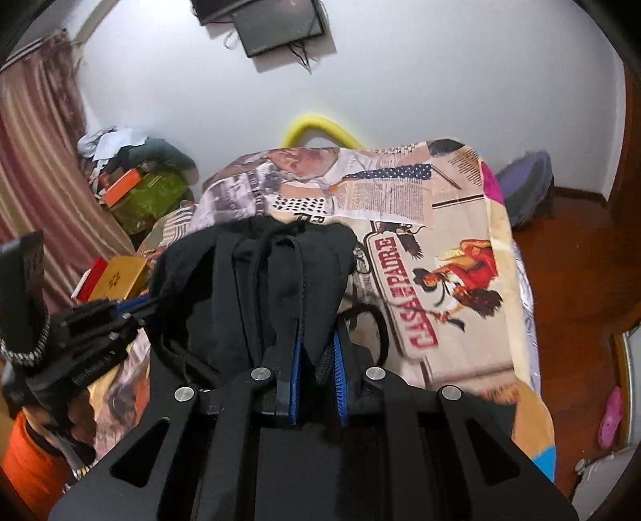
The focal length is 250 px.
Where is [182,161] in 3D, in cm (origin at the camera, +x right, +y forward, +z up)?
(-85.5, 136.6, 68.3)

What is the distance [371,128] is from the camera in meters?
1.10

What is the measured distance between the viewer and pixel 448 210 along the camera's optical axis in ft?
1.43

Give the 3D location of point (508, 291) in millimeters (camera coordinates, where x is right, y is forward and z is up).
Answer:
(337, 324, -45)

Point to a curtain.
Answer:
[36,160]

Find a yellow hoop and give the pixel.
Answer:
(320, 128)

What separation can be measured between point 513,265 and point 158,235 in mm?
1274

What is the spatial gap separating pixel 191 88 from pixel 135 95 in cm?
50.9

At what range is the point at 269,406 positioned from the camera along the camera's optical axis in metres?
0.07

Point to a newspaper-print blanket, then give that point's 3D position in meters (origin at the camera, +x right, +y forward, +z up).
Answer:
[440, 249], at (0.232, 0.404, 0.029)

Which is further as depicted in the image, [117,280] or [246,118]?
[246,118]

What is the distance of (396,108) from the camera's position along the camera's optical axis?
0.98 meters

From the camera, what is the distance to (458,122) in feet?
3.05

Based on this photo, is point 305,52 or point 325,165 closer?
point 325,165

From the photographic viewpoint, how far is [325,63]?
0.87m

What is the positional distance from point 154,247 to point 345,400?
3.673 feet

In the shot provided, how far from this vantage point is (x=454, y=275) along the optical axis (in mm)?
359

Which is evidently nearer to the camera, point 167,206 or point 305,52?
point 305,52

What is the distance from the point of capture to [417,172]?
472mm

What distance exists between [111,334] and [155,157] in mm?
1530
